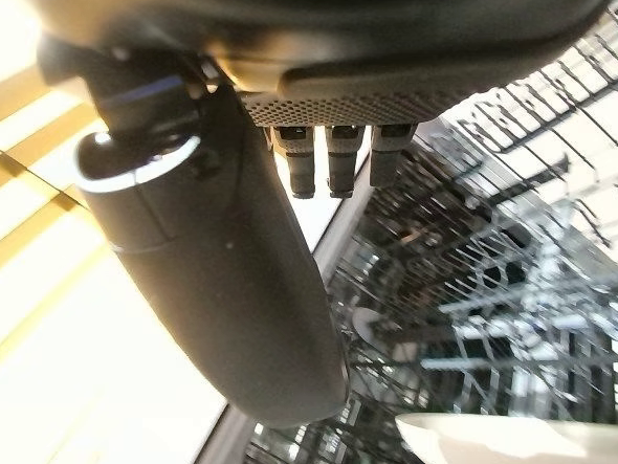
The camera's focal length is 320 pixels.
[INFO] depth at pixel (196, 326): 2.5 in
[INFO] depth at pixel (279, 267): 2.5 in
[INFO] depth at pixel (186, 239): 2.1 in
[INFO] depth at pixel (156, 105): 1.9 in
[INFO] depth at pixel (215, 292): 2.3 in
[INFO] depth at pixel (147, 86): 1.9 in
